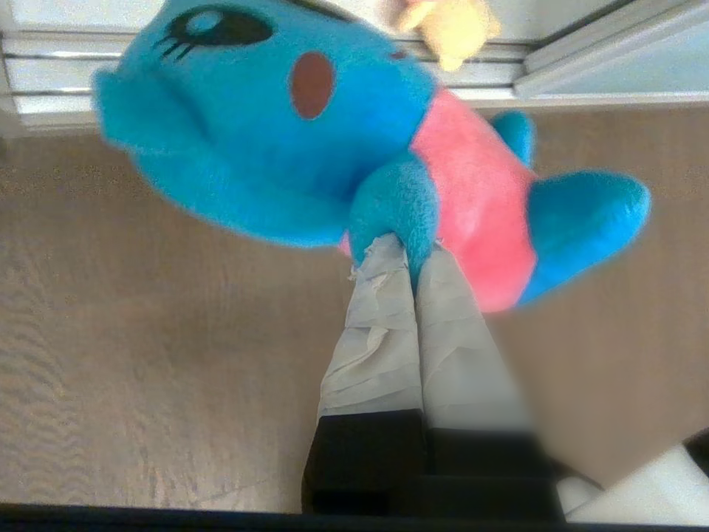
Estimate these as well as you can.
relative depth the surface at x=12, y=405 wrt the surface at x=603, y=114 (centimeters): -39.2
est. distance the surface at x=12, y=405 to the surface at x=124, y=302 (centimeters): 18.6
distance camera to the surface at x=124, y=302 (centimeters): 67.3
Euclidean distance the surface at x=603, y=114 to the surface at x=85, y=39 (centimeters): 95.9
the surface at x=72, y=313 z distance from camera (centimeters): 64.8
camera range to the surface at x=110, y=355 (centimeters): 66.8
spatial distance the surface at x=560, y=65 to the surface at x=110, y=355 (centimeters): 78.5
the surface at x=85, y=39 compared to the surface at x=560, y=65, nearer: surface at x=85, y=39
